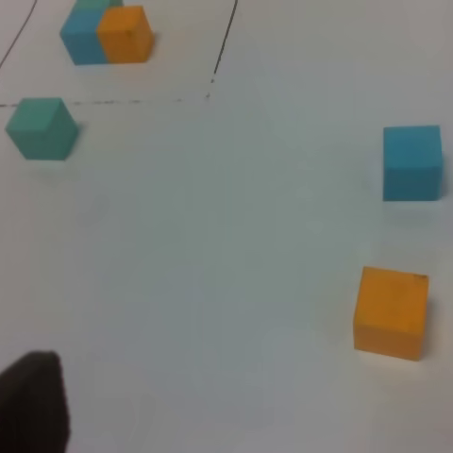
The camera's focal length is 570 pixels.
Between the teal-green block near (42, 128) and the orange block near (392, 312), the end-of-arm tool is nearest to the orange block.
The sideways correction needed to align the end effector with the blue block near (412, 163) is 11.7 centimetres to the right.
From the lens, the blue block near (412, 163) is about 40.6 centimetres away.
